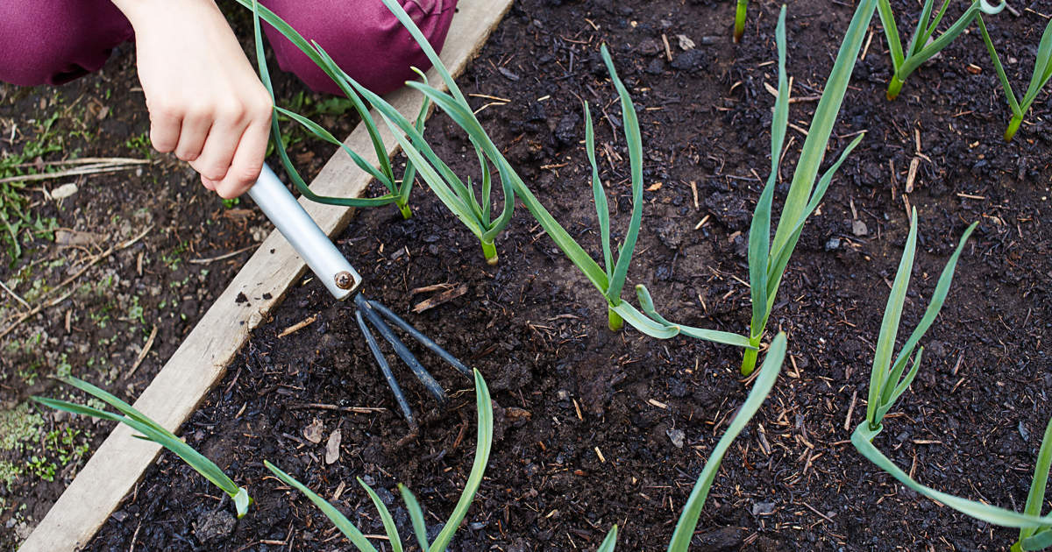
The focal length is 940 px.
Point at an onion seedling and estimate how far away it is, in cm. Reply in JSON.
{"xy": [151, 435], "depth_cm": 54.6}
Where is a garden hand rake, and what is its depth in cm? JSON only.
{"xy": [347, 287], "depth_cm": 61.1}
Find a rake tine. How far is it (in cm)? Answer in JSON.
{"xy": [386, 371], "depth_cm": 64.4}
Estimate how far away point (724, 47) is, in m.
0.796
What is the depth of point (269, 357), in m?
0.709
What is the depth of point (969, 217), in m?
0.717
